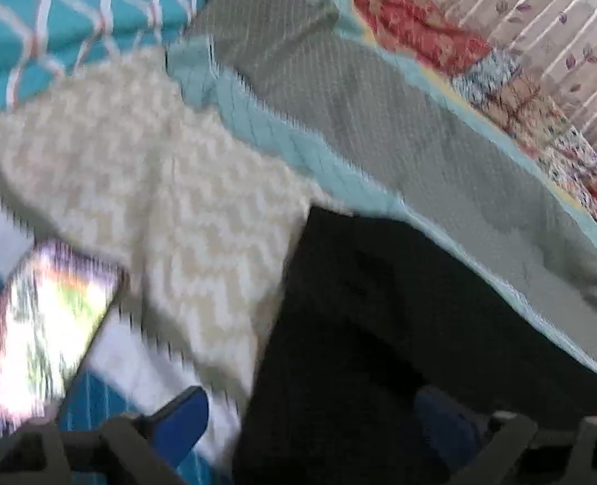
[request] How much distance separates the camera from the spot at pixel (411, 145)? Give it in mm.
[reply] 579 mm.
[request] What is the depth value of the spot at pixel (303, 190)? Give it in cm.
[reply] 42.8 cm.
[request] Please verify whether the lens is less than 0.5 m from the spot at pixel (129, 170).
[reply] Yes.
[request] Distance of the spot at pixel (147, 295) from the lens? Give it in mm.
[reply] 250 mm.
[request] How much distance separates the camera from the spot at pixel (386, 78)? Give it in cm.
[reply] 60.1 cm.
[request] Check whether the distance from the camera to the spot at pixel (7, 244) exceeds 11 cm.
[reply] Yes.
